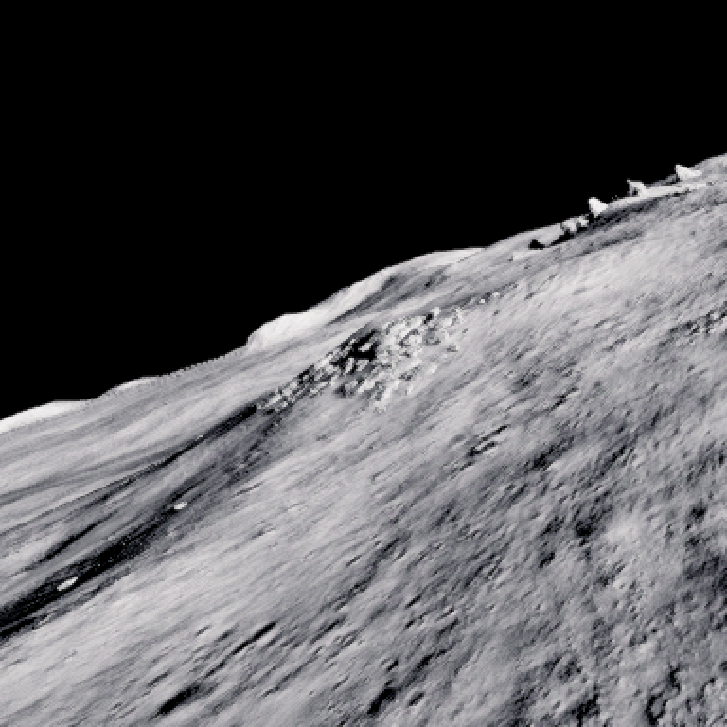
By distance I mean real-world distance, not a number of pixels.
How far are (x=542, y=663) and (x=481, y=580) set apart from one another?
3.12 meters

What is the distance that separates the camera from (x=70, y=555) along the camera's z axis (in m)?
31.4

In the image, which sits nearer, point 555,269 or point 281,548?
point 281,548

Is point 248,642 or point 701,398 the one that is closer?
point 248,642

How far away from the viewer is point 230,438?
40.4 metres

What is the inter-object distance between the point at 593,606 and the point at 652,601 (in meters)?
1.09

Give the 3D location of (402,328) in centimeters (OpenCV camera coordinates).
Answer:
(251, -229, 3743)

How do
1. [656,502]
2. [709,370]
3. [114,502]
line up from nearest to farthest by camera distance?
[656,502], [709,370], [114,502]

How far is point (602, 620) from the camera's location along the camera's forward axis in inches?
462

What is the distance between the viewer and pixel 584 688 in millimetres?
10557

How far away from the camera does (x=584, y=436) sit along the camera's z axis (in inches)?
732

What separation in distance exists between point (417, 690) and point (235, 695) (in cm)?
463

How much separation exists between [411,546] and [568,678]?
671cm

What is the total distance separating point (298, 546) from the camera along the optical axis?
66.8ft

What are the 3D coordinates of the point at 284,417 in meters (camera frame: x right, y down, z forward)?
(-4.48, 2.98, 36.39)

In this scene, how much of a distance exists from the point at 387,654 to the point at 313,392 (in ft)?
80.2

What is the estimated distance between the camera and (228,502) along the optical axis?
87.7 feet

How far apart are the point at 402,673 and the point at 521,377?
14.8 meters

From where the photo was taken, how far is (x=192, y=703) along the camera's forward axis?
1498 cm

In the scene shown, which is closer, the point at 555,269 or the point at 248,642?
the point at 248,642

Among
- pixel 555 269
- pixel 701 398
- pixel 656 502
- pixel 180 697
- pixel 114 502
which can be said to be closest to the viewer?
pixel 656 502

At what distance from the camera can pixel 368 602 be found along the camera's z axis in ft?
51.3

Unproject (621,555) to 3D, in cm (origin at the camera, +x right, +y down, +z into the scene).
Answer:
(550, 399, 1314)
